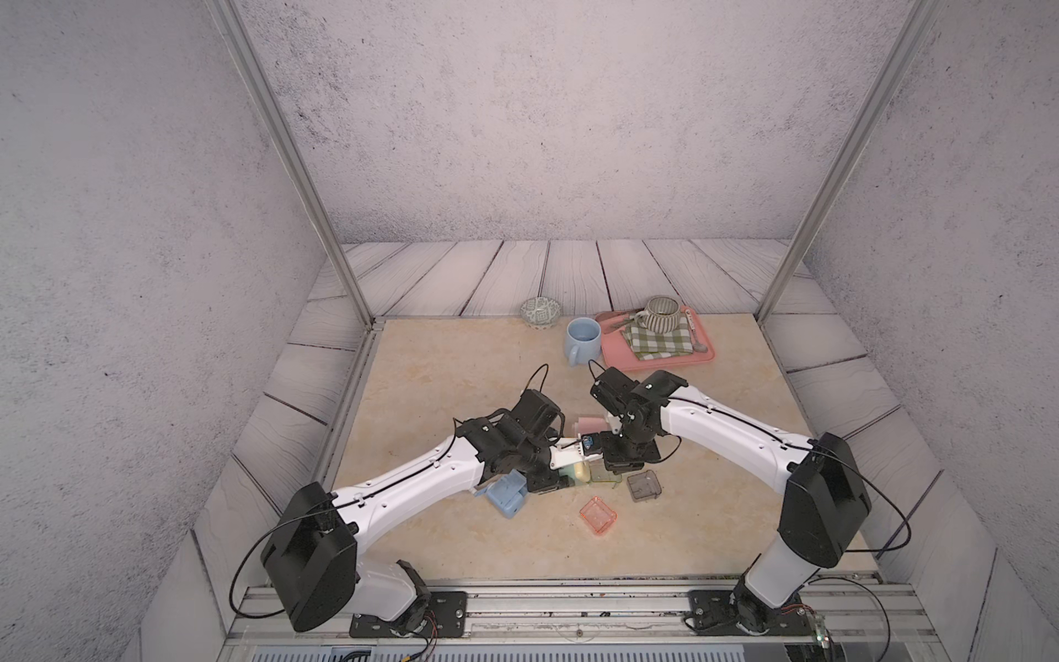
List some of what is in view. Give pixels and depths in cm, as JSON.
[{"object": "green checkered cloth", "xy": [645, 345], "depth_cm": 114.7}, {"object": "red transparent tray", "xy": [595, 512], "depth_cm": 87.0}, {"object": "metal spoon", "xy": [699, 348], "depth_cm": 114.4}]
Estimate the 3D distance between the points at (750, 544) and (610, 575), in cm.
28.5
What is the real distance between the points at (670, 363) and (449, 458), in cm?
76.1
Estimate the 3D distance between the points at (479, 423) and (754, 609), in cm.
51.4
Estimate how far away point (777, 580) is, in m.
0.584
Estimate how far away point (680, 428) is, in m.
0.572
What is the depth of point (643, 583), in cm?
80.4
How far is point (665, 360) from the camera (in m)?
1.132
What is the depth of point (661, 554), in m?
0.819
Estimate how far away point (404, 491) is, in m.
0.479
